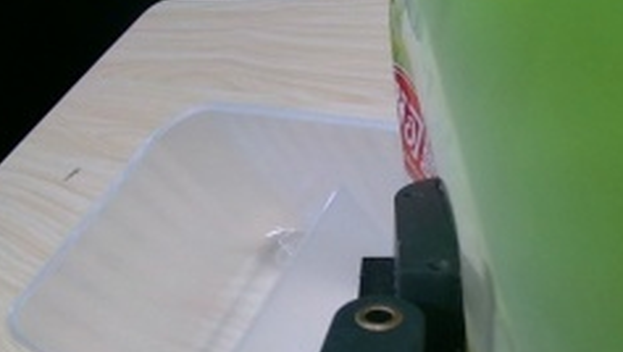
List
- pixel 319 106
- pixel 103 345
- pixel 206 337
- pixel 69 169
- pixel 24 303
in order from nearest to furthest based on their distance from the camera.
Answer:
pixel 24 303 < pixel 103 345 < pixel 206 337 < pixel 319 106 < pixel 69 169

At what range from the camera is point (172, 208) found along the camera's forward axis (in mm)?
290

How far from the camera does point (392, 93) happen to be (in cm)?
36.7

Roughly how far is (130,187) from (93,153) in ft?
0.778

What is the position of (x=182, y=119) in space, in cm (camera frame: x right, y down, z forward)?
(-5.9, -2.6, 28.0)

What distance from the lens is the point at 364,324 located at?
0.071m

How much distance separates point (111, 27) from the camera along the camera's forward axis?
1246mm

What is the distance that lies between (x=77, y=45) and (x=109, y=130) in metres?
0.777

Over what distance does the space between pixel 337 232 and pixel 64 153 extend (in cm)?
34.2

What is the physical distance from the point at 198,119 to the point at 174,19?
1.129 feet

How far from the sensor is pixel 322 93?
1.317 feet

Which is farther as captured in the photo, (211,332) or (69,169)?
(69,169)

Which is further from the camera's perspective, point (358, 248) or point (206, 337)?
point (206, 337)

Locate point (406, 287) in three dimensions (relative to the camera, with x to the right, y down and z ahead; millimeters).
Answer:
(14, 16, 81)

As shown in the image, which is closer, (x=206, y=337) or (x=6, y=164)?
(x=206, y=337)

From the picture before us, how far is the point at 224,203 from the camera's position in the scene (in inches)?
12.17

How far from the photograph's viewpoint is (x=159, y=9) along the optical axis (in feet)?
2.042

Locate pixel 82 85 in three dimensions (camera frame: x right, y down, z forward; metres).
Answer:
(-0.215, -0.086, 0.584)

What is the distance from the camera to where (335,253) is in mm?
253

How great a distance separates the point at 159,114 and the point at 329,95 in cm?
16.1

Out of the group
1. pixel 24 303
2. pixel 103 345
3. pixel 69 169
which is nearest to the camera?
pixel 24 303

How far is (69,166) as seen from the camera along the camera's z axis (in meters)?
0.495

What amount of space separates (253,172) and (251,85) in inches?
6.56
